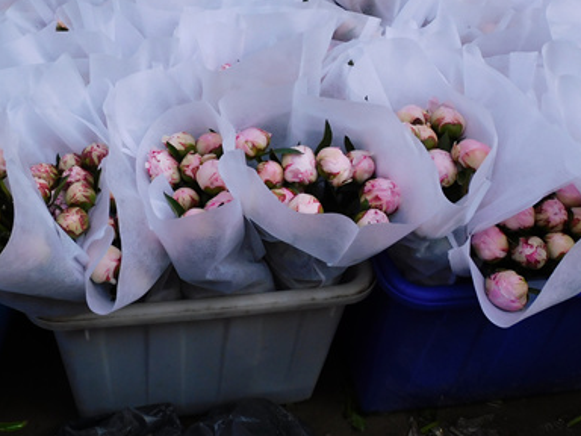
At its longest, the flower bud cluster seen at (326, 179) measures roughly 7.7 inches.
